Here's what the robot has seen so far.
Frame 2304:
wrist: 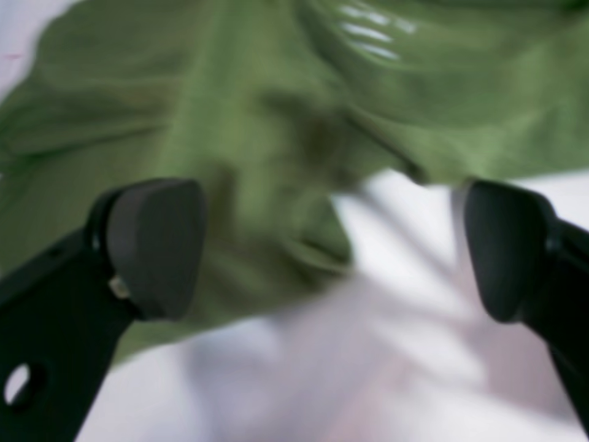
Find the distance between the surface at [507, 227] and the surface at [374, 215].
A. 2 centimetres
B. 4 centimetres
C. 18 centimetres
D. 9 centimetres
D.
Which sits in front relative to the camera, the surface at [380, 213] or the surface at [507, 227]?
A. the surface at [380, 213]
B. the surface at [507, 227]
B.
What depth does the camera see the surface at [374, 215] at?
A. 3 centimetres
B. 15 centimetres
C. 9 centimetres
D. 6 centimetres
B.
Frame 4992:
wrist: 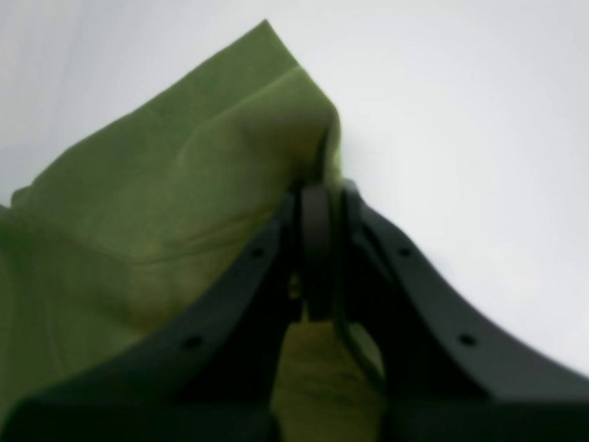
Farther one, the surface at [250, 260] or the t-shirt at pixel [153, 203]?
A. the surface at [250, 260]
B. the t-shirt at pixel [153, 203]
B.
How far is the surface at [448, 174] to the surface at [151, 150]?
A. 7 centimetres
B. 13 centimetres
B.
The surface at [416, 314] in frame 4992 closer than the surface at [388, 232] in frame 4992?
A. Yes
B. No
A.
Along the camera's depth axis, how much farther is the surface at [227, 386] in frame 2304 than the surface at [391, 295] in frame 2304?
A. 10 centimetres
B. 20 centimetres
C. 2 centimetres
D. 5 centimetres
D.
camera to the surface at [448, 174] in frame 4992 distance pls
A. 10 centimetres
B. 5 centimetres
A.
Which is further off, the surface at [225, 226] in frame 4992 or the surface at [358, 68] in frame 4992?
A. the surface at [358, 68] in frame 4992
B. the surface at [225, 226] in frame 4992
B.
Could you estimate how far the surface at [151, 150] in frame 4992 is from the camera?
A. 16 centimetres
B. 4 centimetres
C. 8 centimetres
A.
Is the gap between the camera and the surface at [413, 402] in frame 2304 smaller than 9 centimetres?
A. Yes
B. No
B.
